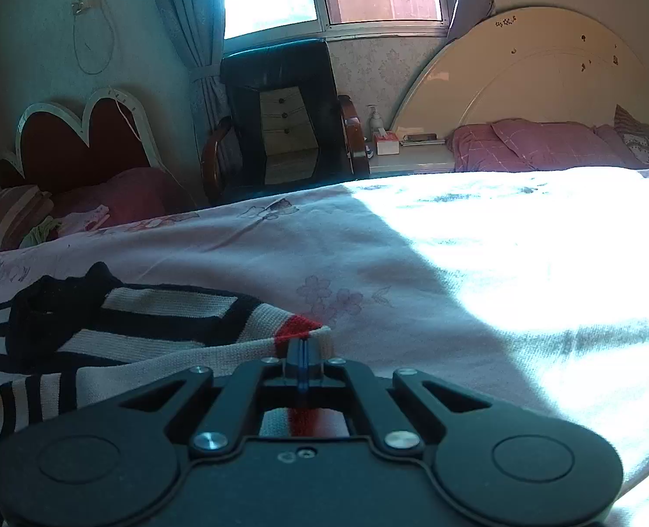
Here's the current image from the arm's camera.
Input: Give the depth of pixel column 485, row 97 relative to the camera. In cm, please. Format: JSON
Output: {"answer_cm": 121}
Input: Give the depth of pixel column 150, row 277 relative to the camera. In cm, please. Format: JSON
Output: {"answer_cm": 22}
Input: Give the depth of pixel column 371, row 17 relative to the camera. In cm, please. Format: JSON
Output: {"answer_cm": 112}
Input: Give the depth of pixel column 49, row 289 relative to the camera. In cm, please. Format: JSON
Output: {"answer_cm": 23}
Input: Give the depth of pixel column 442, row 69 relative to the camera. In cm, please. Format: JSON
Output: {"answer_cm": 117}
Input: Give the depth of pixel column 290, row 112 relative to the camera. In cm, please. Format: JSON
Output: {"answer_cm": 123}
